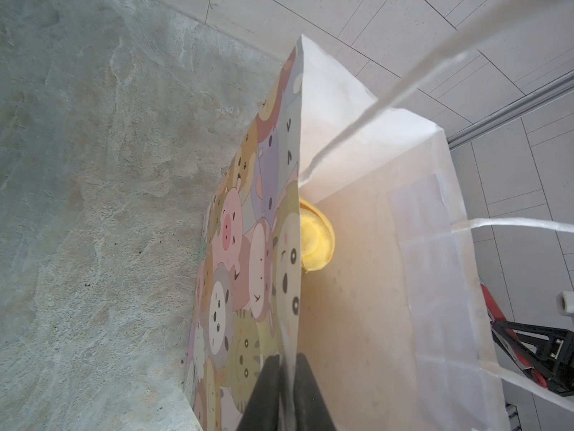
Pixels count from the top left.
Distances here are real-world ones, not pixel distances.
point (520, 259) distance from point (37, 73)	101.8 cm
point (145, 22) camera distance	37.4 cm
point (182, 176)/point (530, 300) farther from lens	point (530, 300)
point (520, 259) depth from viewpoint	63.8 cm
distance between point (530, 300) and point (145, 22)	99.5 cm
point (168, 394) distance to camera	26.4 cm
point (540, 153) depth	63.6 cm
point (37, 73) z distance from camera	28.7 cm
